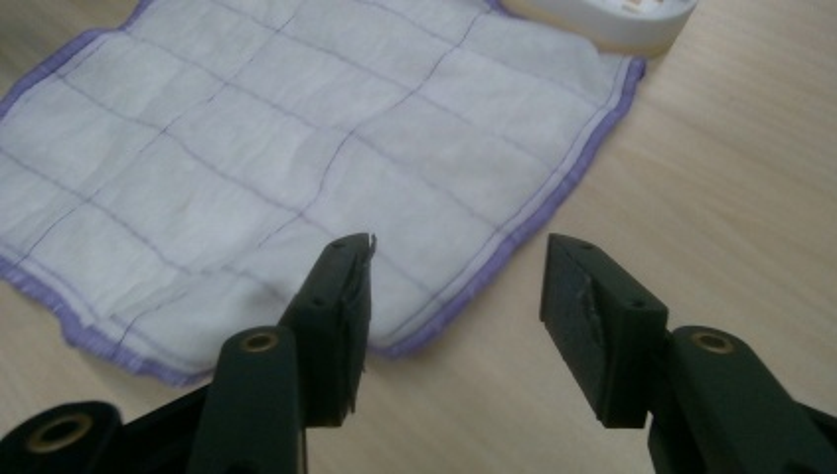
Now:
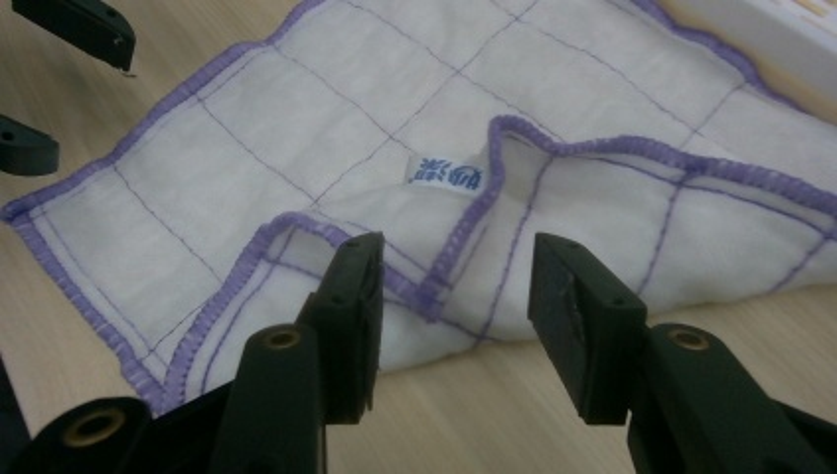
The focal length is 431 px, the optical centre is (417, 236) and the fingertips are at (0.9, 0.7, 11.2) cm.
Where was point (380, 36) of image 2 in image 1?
[212, 13]
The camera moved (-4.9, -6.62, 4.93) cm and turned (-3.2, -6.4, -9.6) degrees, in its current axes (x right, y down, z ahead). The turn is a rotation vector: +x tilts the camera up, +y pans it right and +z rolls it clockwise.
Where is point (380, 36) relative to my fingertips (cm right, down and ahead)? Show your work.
Same point in image 1: (212, 13)
Lens distortion: small
Corrected for the turn = (212, 13) rotated by (3.2, 6.4, 9.6) degrees = (303, -36)
Shift in x = 303 - 380 = -77 px
Pixels from centre = 303 - 417 = -114 px
Depth = (focal length · move right - pixels from centre · move ahead) / shift = (431 · (-4.9) - (-114) · 4.93) / (-77) = (-2111.9 - (-562.02)) / (-77) = -1549.88 / (-77) = 20.1 cm
Right of the camera = (x - centre x) · depth / focal length = (380 - 417) · 20.1 / 431 = -1.7 cm
Down from the camera = (y - centre y) · depth / focal length = (36 - 236) · 20.1 / 431 = -9.3 cm
From the fingertips = (right, down, depth) - fingertips = (-1.7, -9.3, 20.1) - (0.9, 0.7, 11.2) = (-2.6, -10.0, 8.9) cm
Is that point where the fingertips would close? no
